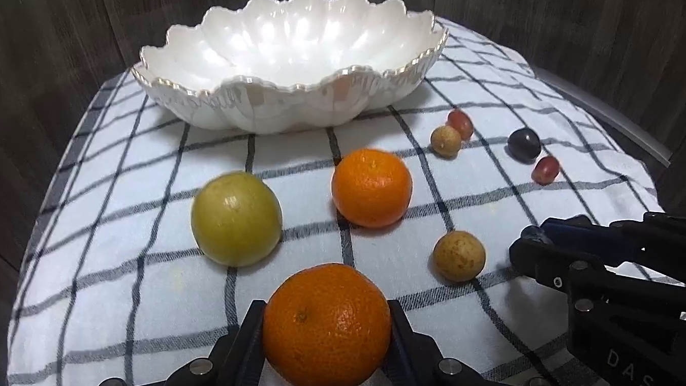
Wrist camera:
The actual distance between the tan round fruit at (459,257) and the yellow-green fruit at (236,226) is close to 0.106 m.
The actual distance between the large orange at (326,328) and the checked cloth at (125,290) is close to 0.136 m.
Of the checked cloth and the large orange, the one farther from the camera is the checked cloth.
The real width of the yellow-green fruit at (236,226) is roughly 0.047 m.
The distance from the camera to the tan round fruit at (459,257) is 0.139 m.
